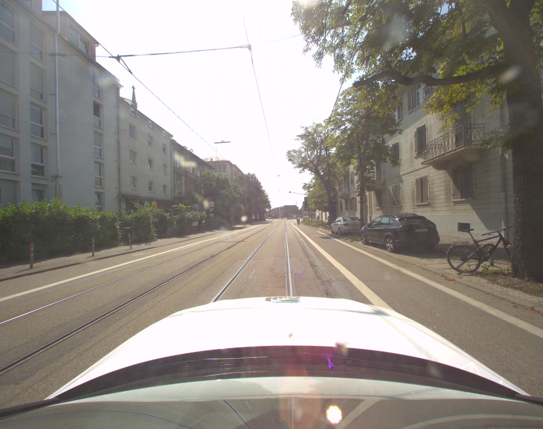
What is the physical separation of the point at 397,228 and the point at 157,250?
1170 centimetres

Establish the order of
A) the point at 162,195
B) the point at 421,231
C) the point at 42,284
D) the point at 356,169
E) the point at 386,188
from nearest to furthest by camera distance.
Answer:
the point at 42,284
the point at 421,231
the point at 356,169
the point at 386,188
the point at 162,195

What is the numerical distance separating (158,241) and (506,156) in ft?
69.9

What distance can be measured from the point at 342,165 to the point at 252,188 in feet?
170

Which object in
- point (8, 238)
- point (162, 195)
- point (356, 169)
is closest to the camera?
point (8, 238)

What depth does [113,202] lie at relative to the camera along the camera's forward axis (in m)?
21.6

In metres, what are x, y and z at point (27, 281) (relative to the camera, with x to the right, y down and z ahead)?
(-6.83, 1.85, 6.30)

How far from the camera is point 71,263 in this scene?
8.71 m

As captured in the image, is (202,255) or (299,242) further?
(299,242)

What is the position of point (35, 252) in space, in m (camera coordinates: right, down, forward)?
(-8.41, 1.34, 8.02)

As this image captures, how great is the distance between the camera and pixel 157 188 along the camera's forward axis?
29.0 metres

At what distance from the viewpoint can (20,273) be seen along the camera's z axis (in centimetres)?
732

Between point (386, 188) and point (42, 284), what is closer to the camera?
point (42, 284)

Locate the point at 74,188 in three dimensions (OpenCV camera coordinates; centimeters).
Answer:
(-1568, -206, 1786)

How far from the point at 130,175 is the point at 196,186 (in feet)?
56.5

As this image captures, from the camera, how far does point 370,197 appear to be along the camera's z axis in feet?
74.7

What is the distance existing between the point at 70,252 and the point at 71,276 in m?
6.41

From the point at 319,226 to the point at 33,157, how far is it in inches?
1068

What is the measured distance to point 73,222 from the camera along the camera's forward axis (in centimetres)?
1146

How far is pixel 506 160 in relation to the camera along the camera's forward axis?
28.2 ft

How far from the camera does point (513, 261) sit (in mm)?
4323

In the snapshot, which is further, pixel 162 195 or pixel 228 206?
pixel 228 206

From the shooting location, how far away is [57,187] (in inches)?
634
